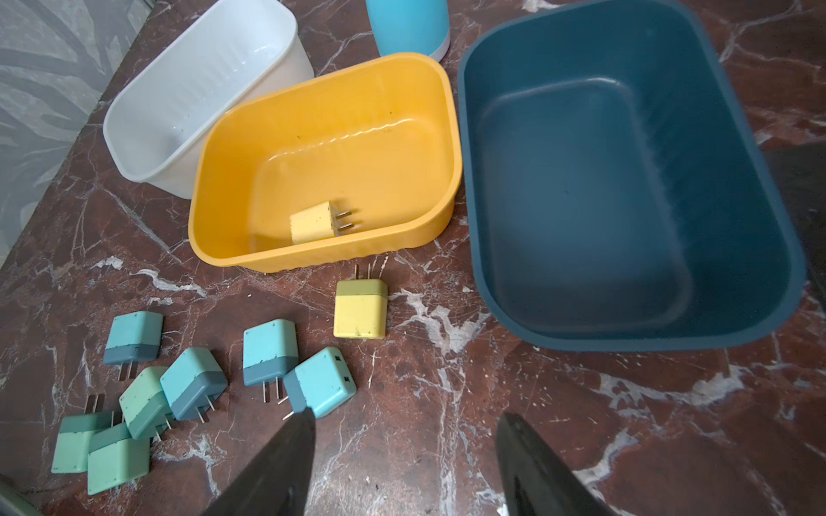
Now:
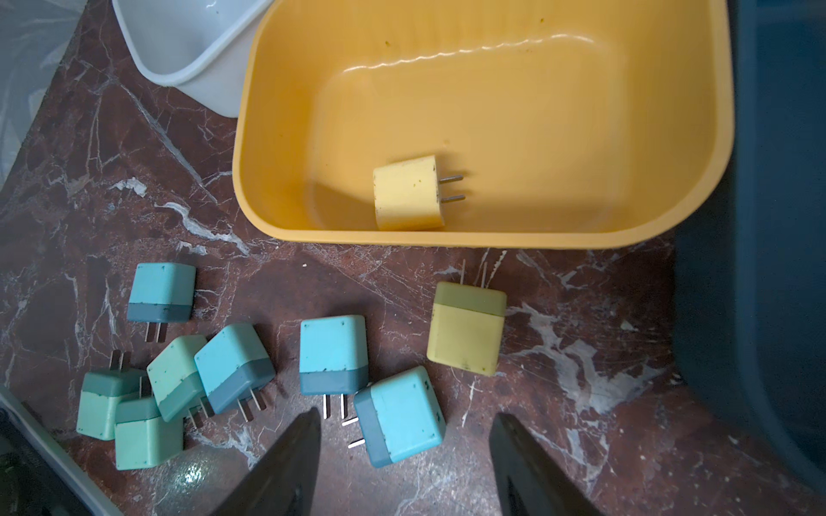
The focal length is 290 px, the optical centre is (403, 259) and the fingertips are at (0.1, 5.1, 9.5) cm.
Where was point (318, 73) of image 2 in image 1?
[253, 161]
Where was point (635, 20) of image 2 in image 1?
[437, 108]
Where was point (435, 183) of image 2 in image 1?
[329, 217]
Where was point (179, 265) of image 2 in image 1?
[149, 312]
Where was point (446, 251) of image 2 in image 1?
[348, 264]
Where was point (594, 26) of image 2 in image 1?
[421, 112]
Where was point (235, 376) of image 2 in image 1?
[193, 385]
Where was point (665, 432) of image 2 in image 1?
[497, 354]
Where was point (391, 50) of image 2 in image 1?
[302, 141]
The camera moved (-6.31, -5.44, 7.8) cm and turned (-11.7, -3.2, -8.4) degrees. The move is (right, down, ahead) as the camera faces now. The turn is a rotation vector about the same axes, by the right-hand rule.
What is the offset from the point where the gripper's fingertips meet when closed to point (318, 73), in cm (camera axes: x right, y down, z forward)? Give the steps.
Match in image 1: (253, 161)
Lens distortion: small
Corrected for the turn = (253, 161) rotated by (11.7, 3.2, 8.4) degrees = (280, 71)
Shift in x = 280 - 318 = -38 px
Pixels from centre = 280 - 403 = -123 px
Depth = (focal length * move right - pixels from centre * move ahead) / shift = (290 * (-6.31) - (-123) * 7.8) / (-38) = (-1829.9 - (-959.4)) / (-38) = -870.5 / (-38) = 22.9 cm
Right of the camera ≈ -6.7 cm
Down from the camera ≈ -13.7 cm
Offset = (right, down, depth) - fingertips = (-6.7, -13.7, 22.9) - (0.1, 5.1, 9.5) = (-6.8, -18.8, 13.4) cm
If I closed now, would that point be between the fingertips? no
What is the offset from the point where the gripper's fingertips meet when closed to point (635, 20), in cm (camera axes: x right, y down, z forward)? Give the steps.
Match in image 1: (437, 108)
Lens distortion: small
Corrected for the turn = (437, 108) rotated by (11.7, 3.2, 8.4) degrees = (490, 30)
Shift in x = 490 - 635 = -145 px
Pixels from centre = 490 - 403 = 87 px
Depth = (focal length * move right - pixels from centre * move ahead) / shift = (290 * (-6.31) - 87 * 7.8) / (-145) = (-1829.9 - 678.6) / (-145) = -2508.5 / (-145) = 17.3 cm
Right of the camera ≈ 13.9 cm
Down from the camera ≈ -13.4 cm
Offset = (right, down, depth) - fingertips = (13.9, -13.4, 17.3) - (0.1, 5.1, 9.5) = (13.8, -18.5, 7.8) cm
If I closed now, would that point be between the fingertips? no
